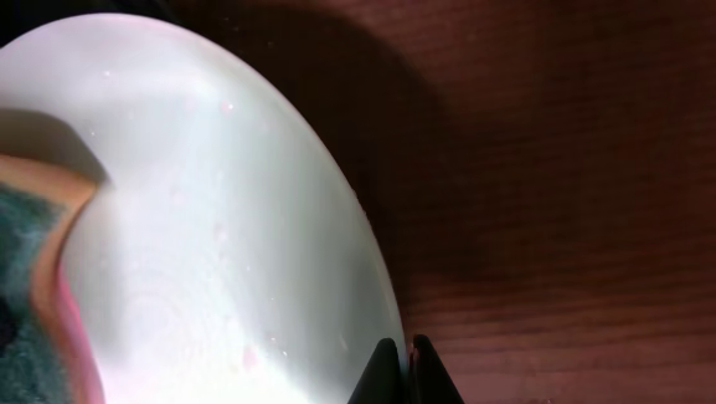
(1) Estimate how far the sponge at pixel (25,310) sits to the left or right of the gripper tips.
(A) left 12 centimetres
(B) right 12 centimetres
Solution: A
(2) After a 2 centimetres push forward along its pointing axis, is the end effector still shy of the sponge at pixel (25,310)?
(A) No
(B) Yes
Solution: B
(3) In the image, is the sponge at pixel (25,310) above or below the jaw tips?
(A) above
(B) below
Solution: A
